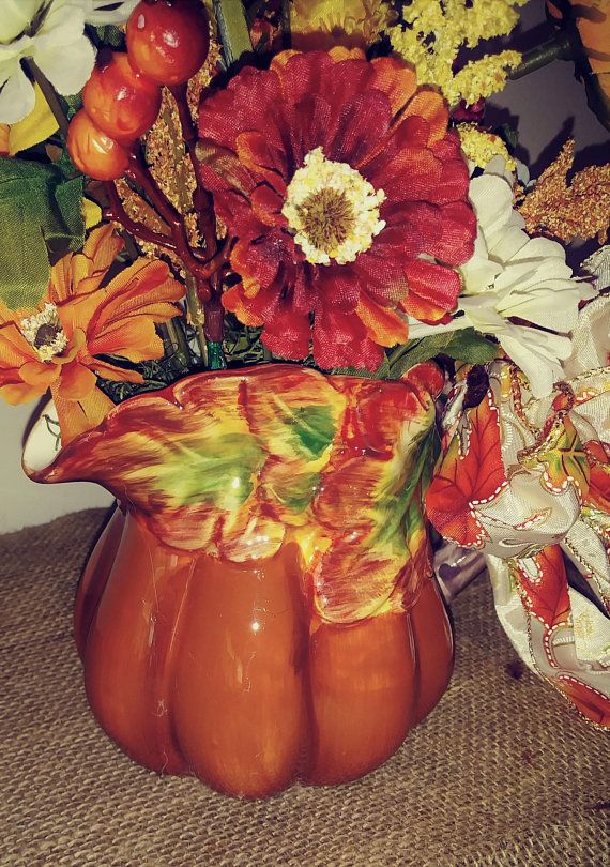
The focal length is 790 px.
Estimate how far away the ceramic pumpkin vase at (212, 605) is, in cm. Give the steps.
Endpoints: (239, 368), (237, 796)
Physical size ~ 21.5 cm
Size in pixels = sqrt((239 - 237)**2 + (796 - 368)**2) = 428 px
Depth = focal length * physical size / size in pixels = 790 * 21.5 / 428 = 39.7 cm
